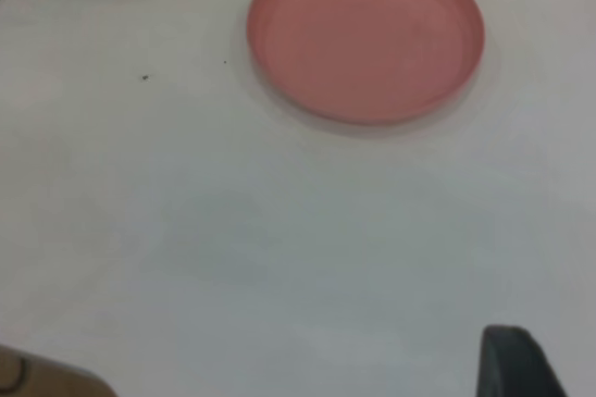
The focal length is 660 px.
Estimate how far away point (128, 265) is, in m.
0.47
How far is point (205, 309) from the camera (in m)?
0.45
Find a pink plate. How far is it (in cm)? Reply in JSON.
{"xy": [367, 34], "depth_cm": 58.2}
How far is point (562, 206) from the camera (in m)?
0.50
